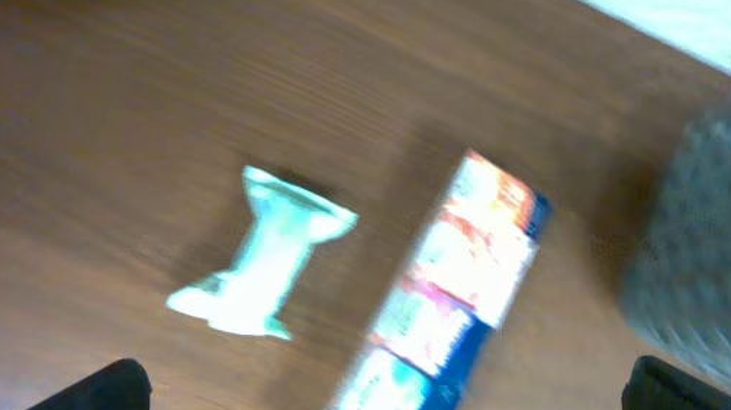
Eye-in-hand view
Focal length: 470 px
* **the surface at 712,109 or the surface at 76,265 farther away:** the surface at 712,109
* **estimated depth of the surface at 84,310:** 0.349 m
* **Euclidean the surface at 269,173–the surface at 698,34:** 0.444 m
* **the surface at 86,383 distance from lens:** 0.083 m
